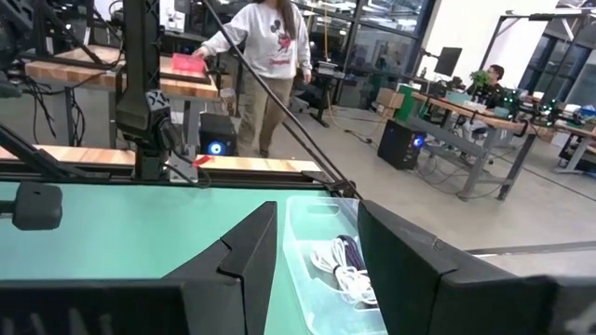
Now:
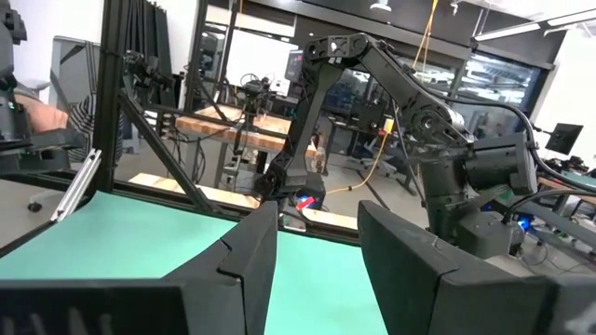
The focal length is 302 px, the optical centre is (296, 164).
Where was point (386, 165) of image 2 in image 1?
[298, 100]
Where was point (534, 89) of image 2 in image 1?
[424, 17]
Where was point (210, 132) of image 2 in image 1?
[81, 79]
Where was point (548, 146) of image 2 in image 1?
[435, 69]
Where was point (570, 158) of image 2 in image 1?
[452, 79]
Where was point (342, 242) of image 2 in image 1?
[243, 187]
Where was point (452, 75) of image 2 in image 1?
[353, 5]
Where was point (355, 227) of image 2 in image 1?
[258, 168]
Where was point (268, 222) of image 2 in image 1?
on the gripper
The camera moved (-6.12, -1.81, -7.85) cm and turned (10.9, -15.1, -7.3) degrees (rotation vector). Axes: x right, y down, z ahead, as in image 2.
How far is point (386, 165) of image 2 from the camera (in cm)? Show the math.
In image 1: (298, 100)
Lens distortion: small
With the camera's turn undone = (298, 100) rotated by (-10.9, 15.1, 7.3) degrees = (383, 163)
Parallax in x = 383 − 386 = -3 px, too small to triangulate
Depth ≈ 440.9 cm
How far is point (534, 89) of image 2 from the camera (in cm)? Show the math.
In image 1: (424, 17)
Lens distortion: small
With the camera's turn undone = (424, 17) rotated by (-10.9, 15.1, 7.3) degrees = (535, 89)
Parallax in x = 535 − 534 = 1 px, too small to triangulate
Depth ≈ 449.8 cm
